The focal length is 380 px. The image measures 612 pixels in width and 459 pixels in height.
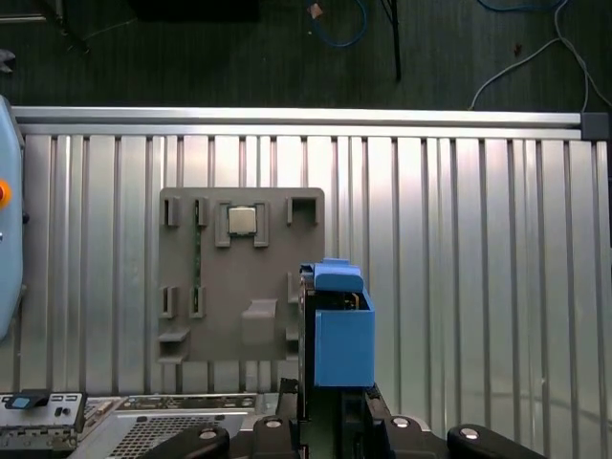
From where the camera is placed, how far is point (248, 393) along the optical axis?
1.525 ft

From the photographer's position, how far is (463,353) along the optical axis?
0.49 metres

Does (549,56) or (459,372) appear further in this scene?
(549,56)

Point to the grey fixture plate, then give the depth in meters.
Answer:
[245, 286], 0.471 meters

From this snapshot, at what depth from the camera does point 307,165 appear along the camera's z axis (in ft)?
1.61

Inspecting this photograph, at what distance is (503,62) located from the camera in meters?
1.37

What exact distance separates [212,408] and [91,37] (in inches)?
56.00

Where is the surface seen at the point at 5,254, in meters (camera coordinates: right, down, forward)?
(-0.345, 0.024, 0.429)

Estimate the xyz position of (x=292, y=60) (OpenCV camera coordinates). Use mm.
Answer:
(-50, -615, 1339)

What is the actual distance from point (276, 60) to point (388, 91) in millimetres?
413

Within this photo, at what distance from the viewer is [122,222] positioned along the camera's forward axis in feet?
1.56

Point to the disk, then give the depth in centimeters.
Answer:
(338, 324), 12.4 centimeters

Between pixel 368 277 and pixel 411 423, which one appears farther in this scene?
pixel 368 277

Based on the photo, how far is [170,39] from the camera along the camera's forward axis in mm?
1329

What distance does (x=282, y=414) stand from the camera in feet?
0.39

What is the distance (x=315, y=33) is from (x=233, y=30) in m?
0.29

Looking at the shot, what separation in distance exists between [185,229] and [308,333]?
37.1 centimetres

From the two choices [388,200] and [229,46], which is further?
[229,46]

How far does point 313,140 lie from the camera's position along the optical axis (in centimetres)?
49.1
